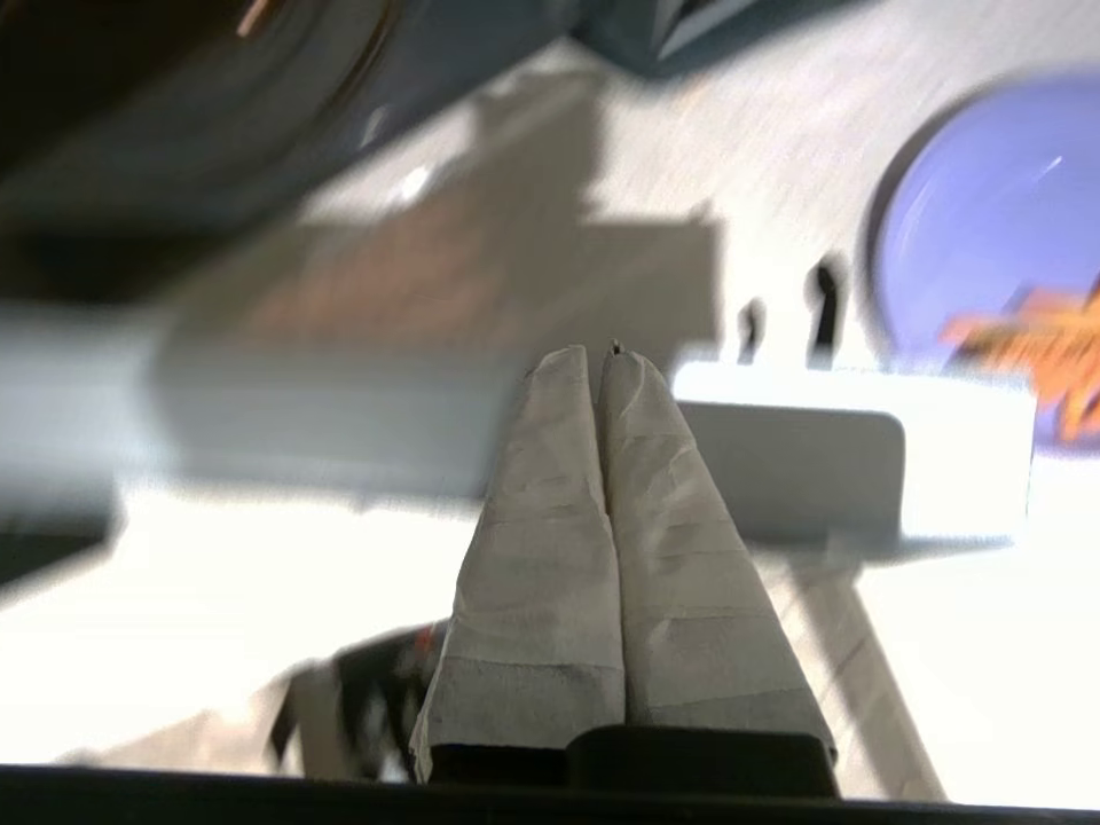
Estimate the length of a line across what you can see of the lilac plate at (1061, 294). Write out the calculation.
True size ≈ 18.4 cm
Opposite edges: (1061, 77), (1061, 447)
Size in pixels = 447 - 77 = 370 px
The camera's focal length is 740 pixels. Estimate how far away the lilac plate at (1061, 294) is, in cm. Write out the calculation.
Distance = focal length * true size / size in pixels = 740 * 18.4 / 370 = 36.8 cm
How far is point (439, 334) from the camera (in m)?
0.42
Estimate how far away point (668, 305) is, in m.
0.40
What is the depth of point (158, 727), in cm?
44.4
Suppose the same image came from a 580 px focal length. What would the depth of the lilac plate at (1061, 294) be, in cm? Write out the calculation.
Distance = focal length * true size / size in pixels = 580 * 18.4 / 370 = 28.8 cm
